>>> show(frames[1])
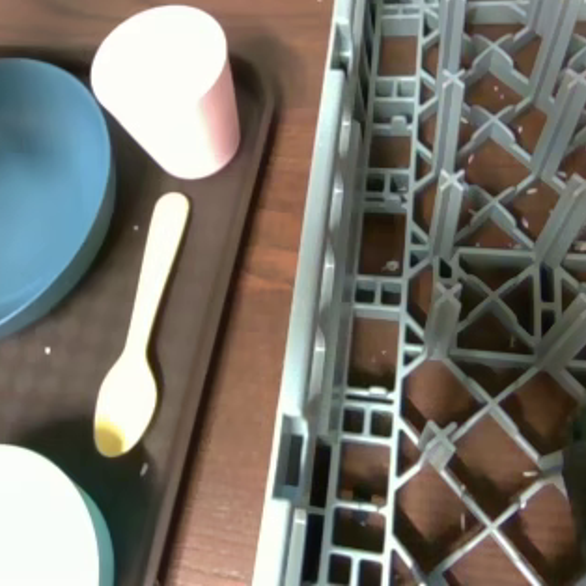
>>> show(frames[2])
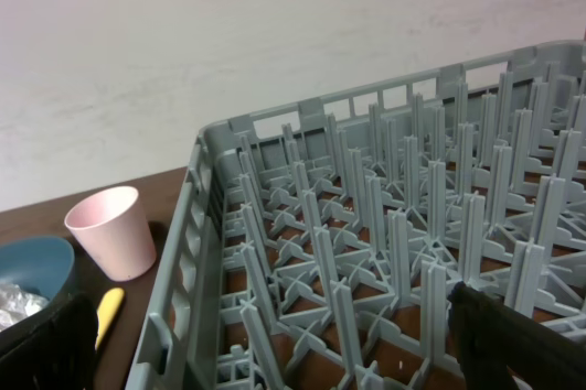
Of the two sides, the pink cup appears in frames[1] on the left.
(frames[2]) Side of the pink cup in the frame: left.
